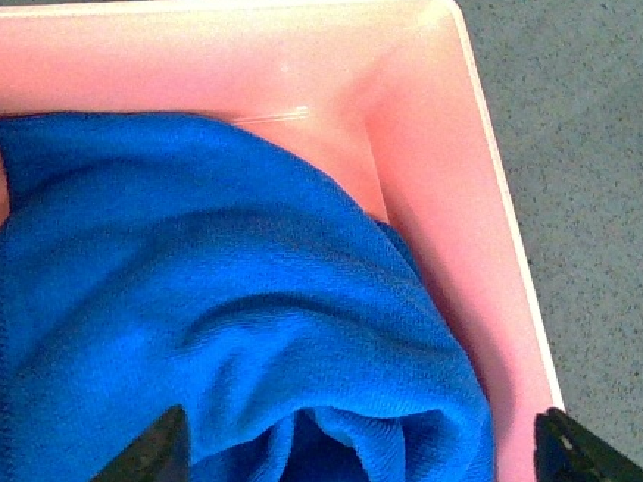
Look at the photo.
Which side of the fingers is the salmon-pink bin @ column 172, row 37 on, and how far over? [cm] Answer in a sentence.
To be in line with the salmon-pink bin @ column 172, row 37, the fingertips should slide 6.3 cm to the left.
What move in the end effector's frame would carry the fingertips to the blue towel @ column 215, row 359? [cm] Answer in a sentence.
In gripper coordinates, the offset from the fingertips to the blue towel @ column 215, row 359 is 4.5 cm to the left, 7.7 cm down and 12.2 cm forward.
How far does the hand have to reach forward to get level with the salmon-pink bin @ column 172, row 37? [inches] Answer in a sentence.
In the gripper's forward direction, the gap from the tips to the salmon-pink bin @ column 172, row 37 measures 7.4 in.
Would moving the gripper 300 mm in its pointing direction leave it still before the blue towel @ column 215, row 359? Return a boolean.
False
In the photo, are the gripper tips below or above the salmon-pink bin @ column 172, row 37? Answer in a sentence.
The gripper tips appear below the salmon-pink bin @ column 172, row 37 in the photo.
